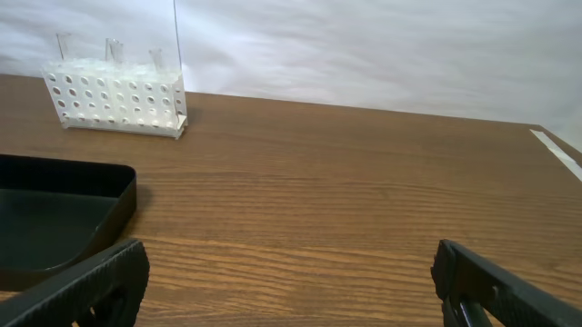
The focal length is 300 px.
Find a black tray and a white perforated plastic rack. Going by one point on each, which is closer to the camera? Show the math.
Black tray: pixel (67, 199), depth: about 33.2 cm
White perforated plastic rack: pixel (114, 96), depth: about 42.4 cm
Comparison: 33.2 < 42.4
Closer to the camera: black tray
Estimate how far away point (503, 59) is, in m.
0.574
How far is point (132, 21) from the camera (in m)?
0.535
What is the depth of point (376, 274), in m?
0.294
